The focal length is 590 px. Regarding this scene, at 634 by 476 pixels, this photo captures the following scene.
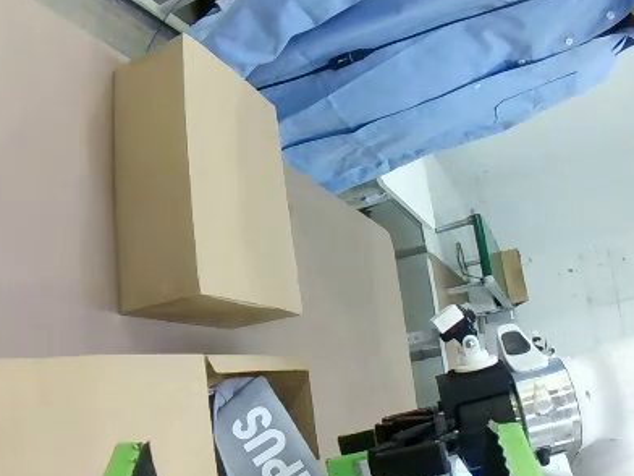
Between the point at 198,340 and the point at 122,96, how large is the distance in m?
0.247

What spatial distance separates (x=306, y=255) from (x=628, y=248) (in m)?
3.453

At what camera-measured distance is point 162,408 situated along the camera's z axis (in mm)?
377

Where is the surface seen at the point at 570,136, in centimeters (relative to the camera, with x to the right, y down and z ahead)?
(164.5, -68.1, 355.6)

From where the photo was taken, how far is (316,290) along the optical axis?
0.844m

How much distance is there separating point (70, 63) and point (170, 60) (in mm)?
92

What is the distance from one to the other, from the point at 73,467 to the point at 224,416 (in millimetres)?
194

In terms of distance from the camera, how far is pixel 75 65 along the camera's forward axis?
489 mm

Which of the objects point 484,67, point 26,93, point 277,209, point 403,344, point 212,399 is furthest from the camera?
point 403,344

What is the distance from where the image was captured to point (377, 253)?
116.4 centimetres

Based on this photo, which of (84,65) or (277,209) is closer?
(84,65)

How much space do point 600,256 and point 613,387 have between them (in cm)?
357.4

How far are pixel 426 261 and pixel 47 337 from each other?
1.796 meters

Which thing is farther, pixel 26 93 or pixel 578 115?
pixel 578 115

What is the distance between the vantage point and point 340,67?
0.826 metres

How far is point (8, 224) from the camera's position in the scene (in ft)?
1.265

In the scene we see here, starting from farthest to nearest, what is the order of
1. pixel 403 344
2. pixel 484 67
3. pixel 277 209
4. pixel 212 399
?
pixel 403 344
pixel 484 67
pixel 277 209
pixel 212 399

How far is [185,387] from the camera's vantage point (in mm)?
398

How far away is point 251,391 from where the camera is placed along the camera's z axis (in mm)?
509

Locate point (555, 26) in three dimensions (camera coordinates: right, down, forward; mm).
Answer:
(334, -302, 747)

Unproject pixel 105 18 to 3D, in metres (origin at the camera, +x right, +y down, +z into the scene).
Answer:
(-0.672, -0.715, 1.719)

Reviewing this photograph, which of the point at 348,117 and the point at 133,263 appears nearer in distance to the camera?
the point at 133,263

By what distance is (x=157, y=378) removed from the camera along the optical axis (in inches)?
15.04
